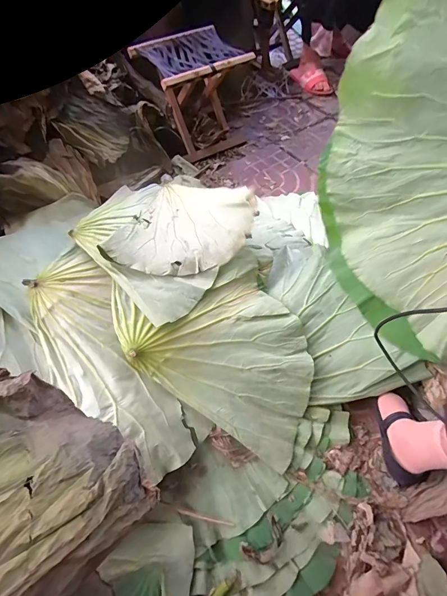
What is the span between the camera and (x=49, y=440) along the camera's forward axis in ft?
1.083

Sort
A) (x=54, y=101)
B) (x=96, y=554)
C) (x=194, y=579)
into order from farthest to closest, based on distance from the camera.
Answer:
(x=54, y=101)
(x=194, y=579)
(x=96, y=554)

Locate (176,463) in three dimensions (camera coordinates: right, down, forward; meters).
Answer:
(-0.079, 0.278, 0.562)

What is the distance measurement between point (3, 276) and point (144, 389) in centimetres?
37.7

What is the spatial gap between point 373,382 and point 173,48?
42.39 inches

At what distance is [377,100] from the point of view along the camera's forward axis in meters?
0.605

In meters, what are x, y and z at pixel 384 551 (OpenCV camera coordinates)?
(0.276, 0.433, 0.573)

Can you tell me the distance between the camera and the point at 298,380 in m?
0.654

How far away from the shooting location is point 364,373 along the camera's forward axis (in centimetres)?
66.4

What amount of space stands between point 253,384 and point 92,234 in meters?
0.456

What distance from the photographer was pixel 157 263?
2.238 feet

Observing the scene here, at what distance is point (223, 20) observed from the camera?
44.96 inches

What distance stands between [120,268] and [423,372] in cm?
65.9

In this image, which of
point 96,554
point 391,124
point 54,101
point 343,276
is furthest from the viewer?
point 54,101

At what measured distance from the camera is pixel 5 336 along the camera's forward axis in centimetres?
63.0

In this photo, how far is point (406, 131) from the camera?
624 mm

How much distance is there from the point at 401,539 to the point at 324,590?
0.160m

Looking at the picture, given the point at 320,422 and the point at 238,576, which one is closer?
the point at 238,576

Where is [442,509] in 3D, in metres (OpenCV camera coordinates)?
(0.377, 0.364, 0.578)

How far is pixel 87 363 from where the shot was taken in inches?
24.25

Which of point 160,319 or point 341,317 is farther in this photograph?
point 341,317

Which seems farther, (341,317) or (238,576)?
(341,317)

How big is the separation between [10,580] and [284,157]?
3.993ft
